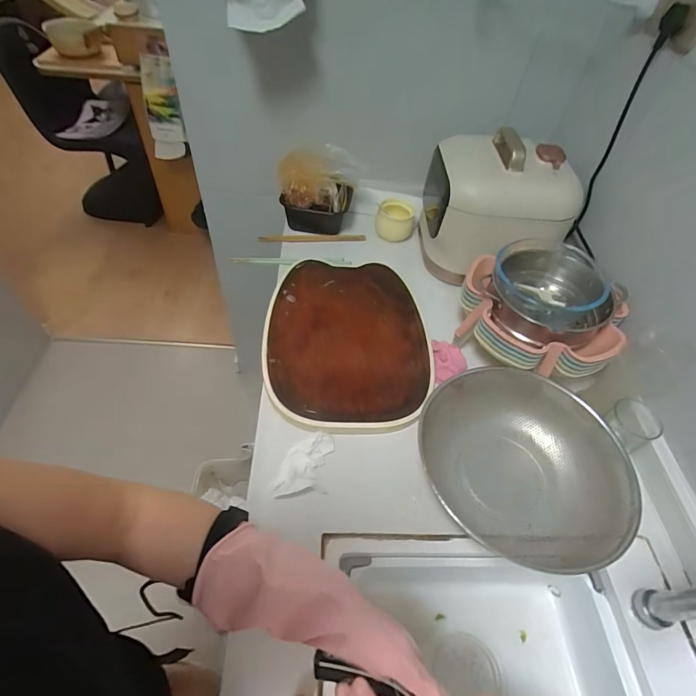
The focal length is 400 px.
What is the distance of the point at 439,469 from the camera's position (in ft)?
1.910

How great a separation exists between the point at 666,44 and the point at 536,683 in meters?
0.935

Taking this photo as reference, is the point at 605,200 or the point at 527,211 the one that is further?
the point at 605,200

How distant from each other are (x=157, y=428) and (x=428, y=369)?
146.7cm

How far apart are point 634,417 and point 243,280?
4.504 ft

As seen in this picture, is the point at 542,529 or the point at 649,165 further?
the point at 649,165

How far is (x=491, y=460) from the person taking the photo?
0.603 meters

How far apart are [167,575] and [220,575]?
0.163ft

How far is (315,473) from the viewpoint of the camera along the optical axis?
1.866ft

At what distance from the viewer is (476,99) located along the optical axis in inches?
45.82

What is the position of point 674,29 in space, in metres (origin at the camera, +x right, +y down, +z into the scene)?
(0.471, -0.459, 0.574)

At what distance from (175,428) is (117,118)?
1.424 meters

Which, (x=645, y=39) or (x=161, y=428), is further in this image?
(x=161, y=428)

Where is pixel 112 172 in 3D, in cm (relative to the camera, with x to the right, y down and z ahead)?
(-124.5, -92.9, 210.8)

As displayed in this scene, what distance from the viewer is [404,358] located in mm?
677

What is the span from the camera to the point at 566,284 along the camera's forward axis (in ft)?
2.200

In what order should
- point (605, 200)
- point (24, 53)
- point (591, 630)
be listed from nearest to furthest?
point (591, 630) < point (605, 200) < point (24, 53)

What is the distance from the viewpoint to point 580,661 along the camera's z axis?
1.804 feet

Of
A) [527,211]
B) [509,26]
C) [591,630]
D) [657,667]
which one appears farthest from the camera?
[509,26]

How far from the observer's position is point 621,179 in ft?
2.366

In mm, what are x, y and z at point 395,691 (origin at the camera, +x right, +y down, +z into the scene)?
(40, 291, 338)

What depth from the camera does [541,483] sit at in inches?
23.09

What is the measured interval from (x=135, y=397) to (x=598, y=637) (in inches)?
67.07
